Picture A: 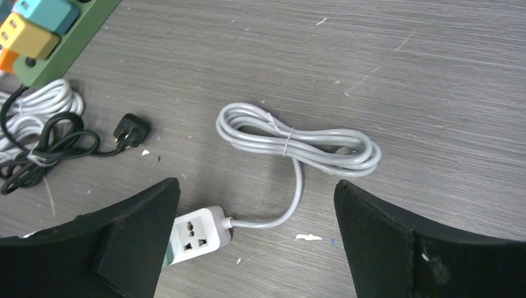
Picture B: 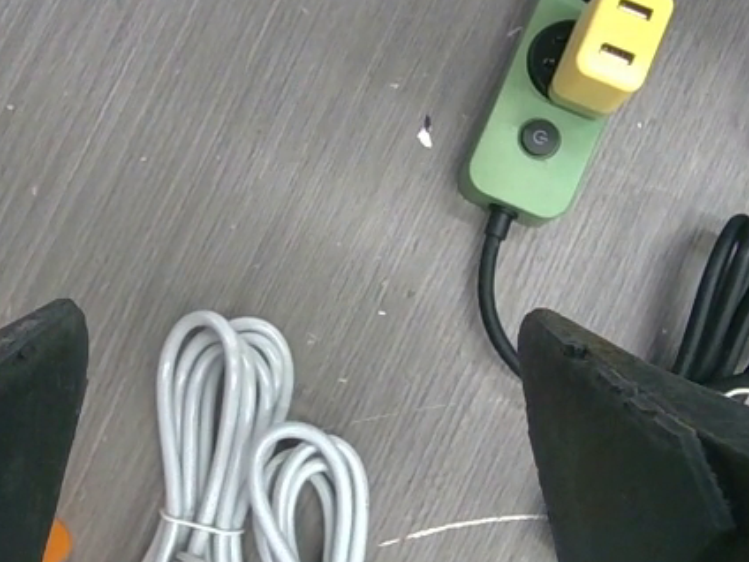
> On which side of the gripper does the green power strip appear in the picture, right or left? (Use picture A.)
left
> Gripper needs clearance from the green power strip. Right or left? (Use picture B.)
left
